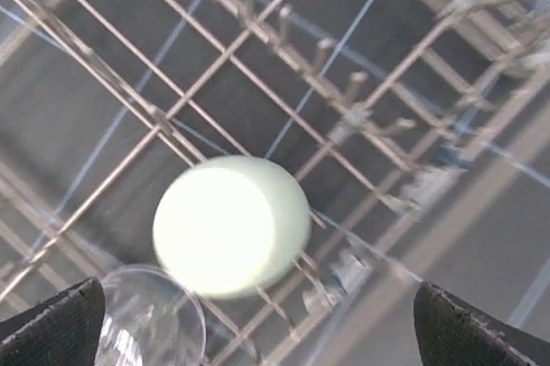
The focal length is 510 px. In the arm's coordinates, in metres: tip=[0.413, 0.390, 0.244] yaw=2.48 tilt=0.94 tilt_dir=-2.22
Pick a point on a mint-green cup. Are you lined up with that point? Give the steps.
Mint-green cup: at (228, 224)
Where the gripper would land, going straight down: (261, 283)
Gap right in the picture: about -0.014 m
Gap up in the picture: about 0.025 m
Picture right, in the arm's axes = (cos(yaw), sin(yaw)) = (cos(2.48), sin(2.48)) = (-0.789, 0.614)
Picture up, in the arm's axes = (-sin(yaw), cos(yaw)) = (-0.614, -0.789)
Move = gap right * picture right + gap up * picture up = -0.014 * (-0.789, 0.614) + 0.025 * (-0.614, -0.789) = (-0.004, -0.028) m
Goal = tip + move = (0.413, 0.390) + (-0.004, -0.028) = (0.409, 0.362) m
Length of the move = sqrt((-0.004)^2 + (-0.028)^2) = 0.028 m
Lined up (within 0.02 m)? 0.028 >= 0.02, so no
